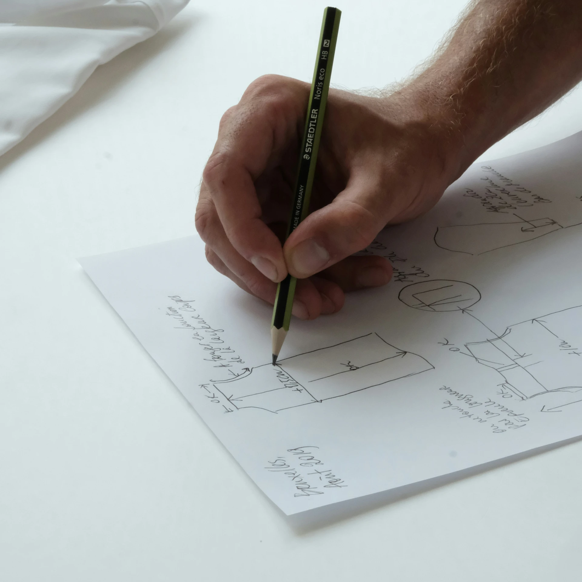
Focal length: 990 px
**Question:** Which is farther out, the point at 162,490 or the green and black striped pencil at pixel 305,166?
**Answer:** The green and black striped pencil at pixel 305,166.

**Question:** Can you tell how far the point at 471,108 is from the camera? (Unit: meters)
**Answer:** Around 0.506 m.

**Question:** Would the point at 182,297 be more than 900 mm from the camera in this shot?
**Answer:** Nope.

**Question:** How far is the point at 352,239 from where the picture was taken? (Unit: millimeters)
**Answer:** Around 431 mm.

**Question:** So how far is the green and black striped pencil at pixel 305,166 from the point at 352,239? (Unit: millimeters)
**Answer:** Around 43 mm.

